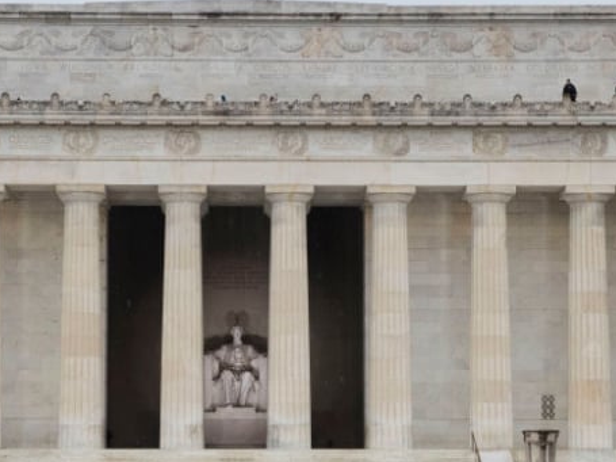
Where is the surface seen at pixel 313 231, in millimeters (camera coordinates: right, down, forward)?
(264, 3, 79934)

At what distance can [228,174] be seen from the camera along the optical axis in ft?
220

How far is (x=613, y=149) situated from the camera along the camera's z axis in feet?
223

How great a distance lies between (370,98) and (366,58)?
4.60 metres

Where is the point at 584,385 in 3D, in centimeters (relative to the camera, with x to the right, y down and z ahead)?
(1148, 642, 6731)

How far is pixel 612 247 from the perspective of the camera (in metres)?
71.6

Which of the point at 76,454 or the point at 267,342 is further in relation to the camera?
the point at 267,342

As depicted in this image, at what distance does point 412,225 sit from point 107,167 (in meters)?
13.6

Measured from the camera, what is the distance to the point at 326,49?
72.0m

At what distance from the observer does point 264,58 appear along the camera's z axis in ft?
236

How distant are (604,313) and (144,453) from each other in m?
20.1

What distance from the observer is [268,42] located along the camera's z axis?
71.9 meters

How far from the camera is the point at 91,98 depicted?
7086cm

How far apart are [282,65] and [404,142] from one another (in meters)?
7.66

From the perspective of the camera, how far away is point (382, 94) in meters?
71.8

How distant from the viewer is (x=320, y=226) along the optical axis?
262 feet

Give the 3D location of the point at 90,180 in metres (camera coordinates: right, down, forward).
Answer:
(-9.03, -2.08, 66.62)

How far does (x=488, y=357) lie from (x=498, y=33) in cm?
1506

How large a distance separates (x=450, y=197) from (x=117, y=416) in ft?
65.8
